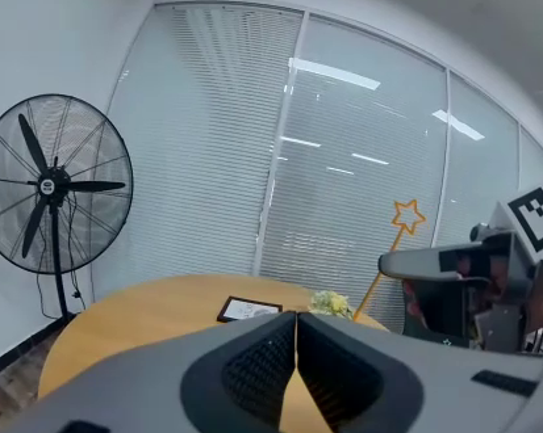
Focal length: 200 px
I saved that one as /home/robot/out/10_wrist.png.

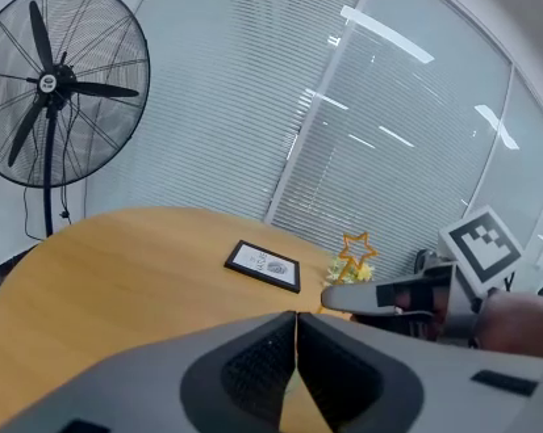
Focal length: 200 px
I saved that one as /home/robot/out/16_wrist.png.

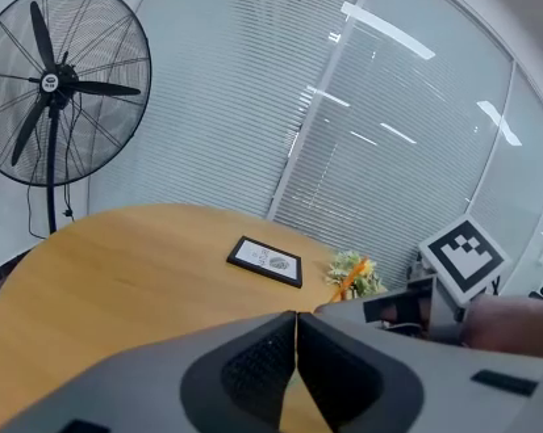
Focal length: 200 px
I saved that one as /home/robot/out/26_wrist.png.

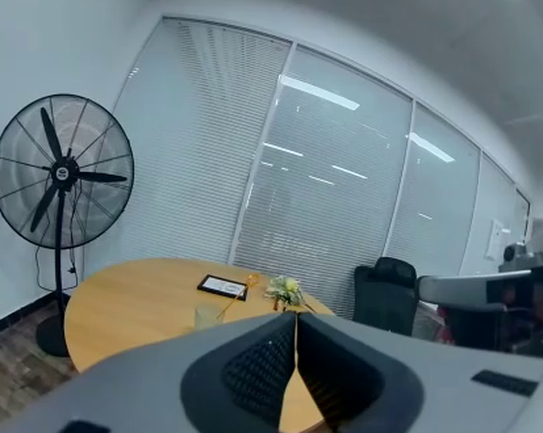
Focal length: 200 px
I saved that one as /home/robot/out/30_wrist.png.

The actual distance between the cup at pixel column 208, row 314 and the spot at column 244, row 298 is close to thirteen inches.
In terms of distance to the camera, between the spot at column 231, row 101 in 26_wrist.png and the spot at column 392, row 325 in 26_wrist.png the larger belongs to the spot at column 231, row 101 in 26_wrist.png.
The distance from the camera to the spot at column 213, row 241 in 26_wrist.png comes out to twenty-two inches.
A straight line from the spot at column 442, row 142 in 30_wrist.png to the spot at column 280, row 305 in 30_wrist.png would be seventy-seven inches long.
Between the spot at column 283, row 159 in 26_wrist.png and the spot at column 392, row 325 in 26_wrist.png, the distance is thirty-three inches.
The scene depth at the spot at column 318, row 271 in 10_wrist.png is forty-two inches.
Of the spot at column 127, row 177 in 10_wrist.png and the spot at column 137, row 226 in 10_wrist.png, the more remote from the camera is the spot at column 137, row 226 in 10_wrist.png.
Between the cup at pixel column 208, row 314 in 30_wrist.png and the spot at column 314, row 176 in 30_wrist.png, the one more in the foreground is the cup at pixel column 208, row 314 in 30_wrist.png.
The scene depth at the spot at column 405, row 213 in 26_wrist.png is thirty-six inches.
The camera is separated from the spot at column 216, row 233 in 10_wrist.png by forty-one inches.
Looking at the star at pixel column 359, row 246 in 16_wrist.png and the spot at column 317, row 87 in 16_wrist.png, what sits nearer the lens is the spot at column 317, row 87 in 16_wrist.png.
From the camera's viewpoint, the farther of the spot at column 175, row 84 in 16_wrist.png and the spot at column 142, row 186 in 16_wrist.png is the spot at column 142, row 186 in 16_wrist.png.
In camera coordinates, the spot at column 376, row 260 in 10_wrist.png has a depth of forty-one inches.
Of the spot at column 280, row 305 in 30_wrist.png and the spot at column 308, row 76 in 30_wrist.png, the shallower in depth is the spot at column 280, row 305 in 30_wrist.png.
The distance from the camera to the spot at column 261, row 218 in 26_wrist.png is thirty-five inches.
